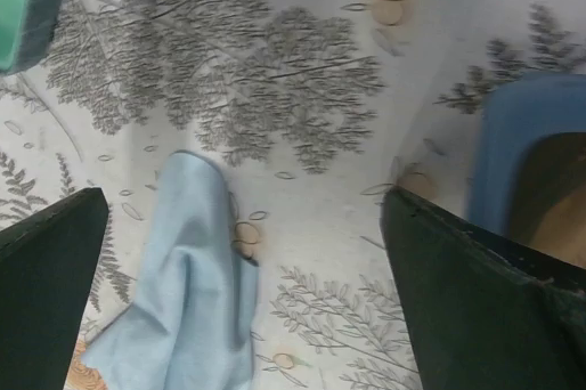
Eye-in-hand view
Input: How far is the light blue cloth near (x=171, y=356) laterally from where the fingertips are?
Output: My estimate is 28 mm to the left.
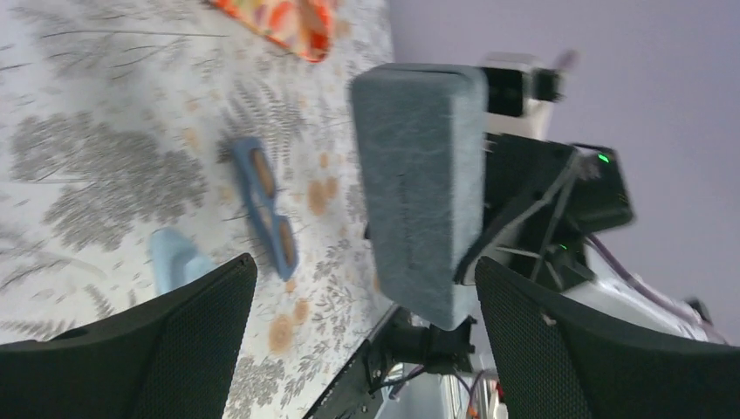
Input: How far is the light blue soft cloth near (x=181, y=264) laterally from where the fingertips are?
Output: My estimate is 144 mm to the left.
